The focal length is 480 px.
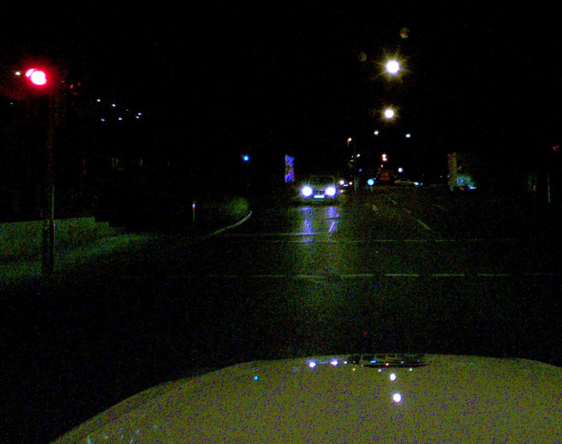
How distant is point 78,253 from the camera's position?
34.1 ft

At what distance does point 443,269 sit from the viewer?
7568mm

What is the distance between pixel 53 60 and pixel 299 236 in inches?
252

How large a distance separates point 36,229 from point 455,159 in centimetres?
2597

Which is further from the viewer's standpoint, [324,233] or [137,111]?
[324,233]

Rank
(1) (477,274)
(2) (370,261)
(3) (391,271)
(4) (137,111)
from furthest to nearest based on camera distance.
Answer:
(4) (137,111) → (2) (370,261) → (3) (391,271) → (1) (477,274)

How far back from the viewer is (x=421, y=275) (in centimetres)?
717

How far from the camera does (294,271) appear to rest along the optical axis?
26.0 feet

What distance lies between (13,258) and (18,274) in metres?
1.50

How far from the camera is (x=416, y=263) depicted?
8117 millimetres

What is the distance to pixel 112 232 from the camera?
12.9 m

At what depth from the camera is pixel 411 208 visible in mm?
21590

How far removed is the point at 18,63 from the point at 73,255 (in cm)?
359

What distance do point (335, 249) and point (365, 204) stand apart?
1485 centimetres

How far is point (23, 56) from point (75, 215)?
4.22m

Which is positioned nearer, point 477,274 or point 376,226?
point 477,274

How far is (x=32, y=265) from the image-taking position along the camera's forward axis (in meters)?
9.13

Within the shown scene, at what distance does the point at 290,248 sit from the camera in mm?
10530

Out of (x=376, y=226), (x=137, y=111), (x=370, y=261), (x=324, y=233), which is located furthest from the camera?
(x=376, y=226)

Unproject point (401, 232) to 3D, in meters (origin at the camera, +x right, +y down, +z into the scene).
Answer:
(3.23, 0.31, 12.65)

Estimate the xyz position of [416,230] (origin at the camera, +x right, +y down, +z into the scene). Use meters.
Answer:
(3.76, 0.27, 12.97)

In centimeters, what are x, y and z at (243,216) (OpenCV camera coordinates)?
(-118, -20, 1736)
